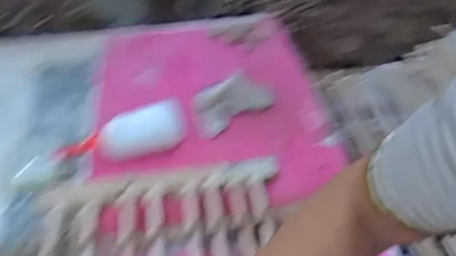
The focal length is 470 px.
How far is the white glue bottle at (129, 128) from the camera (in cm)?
64.5
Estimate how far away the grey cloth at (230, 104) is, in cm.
73.9
